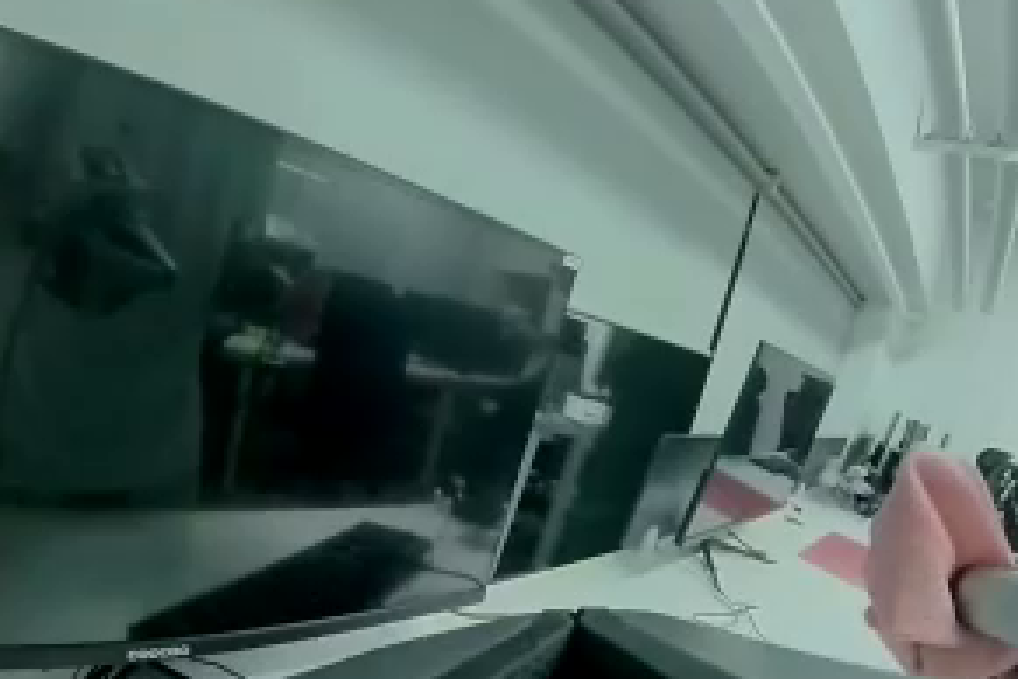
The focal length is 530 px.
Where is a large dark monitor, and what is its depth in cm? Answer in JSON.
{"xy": [778, 400], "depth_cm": 96.4}
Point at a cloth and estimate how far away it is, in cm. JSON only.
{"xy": [935, 526], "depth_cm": 19.0}
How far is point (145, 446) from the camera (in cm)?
26.1
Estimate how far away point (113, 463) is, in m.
0.25
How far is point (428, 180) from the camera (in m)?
0.77
